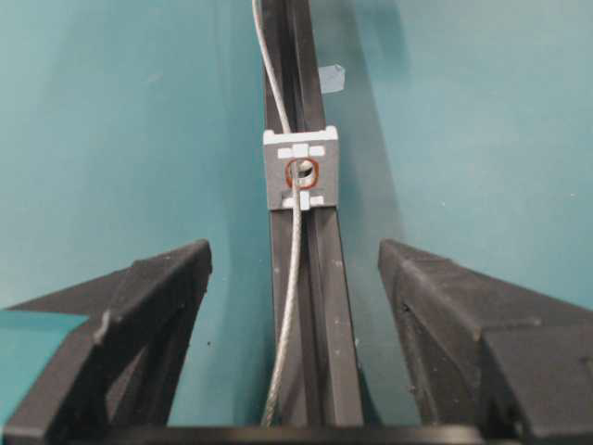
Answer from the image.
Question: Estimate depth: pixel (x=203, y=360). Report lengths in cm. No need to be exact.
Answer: 18

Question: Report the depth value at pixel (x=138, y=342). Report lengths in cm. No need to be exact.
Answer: 10

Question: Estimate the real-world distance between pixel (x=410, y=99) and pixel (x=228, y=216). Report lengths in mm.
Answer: 99

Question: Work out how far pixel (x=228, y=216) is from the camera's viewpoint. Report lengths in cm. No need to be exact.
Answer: 22

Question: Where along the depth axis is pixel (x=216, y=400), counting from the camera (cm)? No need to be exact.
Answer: 18

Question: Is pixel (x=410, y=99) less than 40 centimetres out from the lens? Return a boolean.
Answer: true

